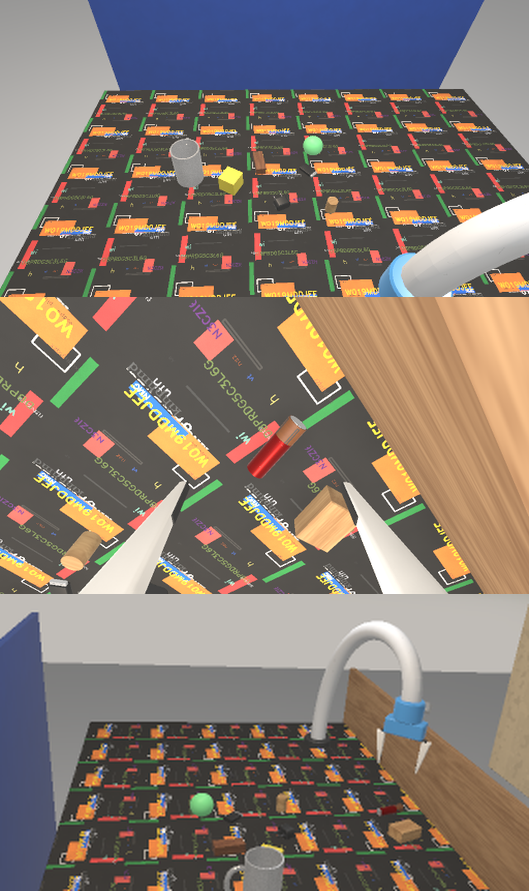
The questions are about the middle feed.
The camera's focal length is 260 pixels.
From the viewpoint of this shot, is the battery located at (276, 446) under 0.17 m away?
no
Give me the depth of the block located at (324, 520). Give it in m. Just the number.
0.281
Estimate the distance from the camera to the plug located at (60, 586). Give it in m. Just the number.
0.384
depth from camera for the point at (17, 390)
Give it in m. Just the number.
0.253
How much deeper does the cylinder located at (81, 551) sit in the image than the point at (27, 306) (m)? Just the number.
0.098
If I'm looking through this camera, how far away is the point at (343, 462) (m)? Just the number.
0.281
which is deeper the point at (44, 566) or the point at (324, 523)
point at (44, 566)
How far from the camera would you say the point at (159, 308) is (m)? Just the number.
0.216
